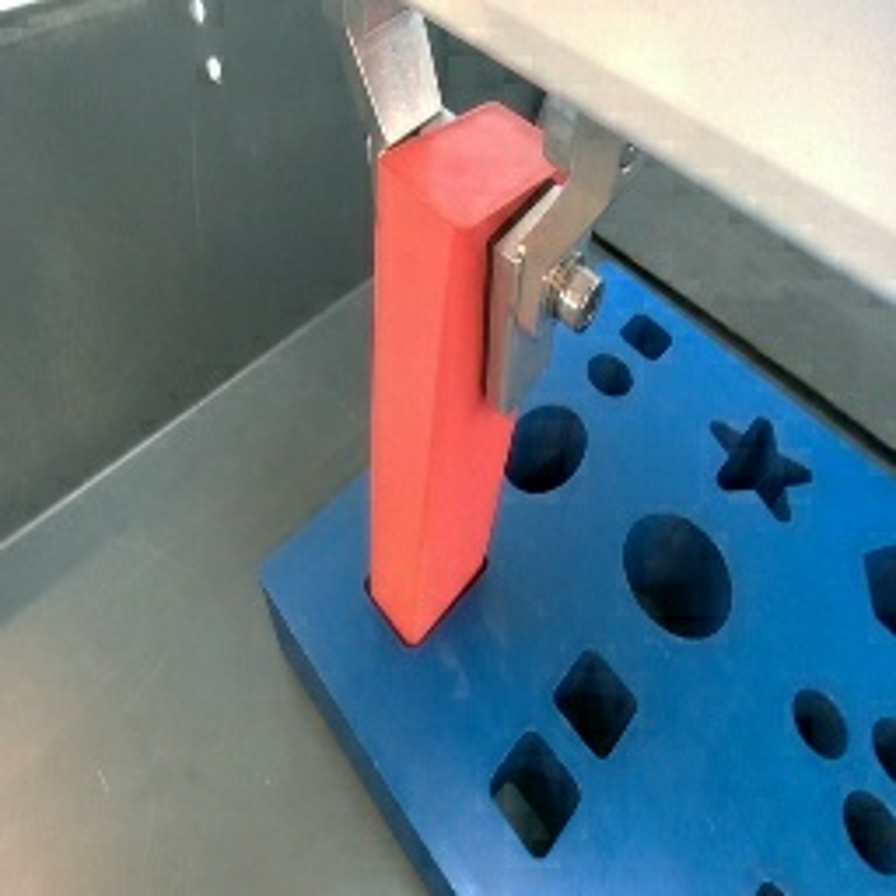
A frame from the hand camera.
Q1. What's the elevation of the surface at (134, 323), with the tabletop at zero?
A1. 4.3 centimeters

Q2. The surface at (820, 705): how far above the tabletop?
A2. 4.3 centimeters

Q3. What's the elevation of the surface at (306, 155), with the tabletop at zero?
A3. 6.8 centimeters

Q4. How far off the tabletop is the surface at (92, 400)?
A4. 2.7 centimeters

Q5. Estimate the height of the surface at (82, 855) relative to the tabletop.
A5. 0.0 centimeters

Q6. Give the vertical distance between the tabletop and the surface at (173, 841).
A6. 0.0 centimeters

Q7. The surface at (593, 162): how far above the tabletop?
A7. 18.3 centimeters

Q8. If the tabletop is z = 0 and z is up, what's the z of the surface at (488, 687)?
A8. 4.7 centimeters

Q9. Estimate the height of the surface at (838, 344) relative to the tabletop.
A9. 2.0 centimeters

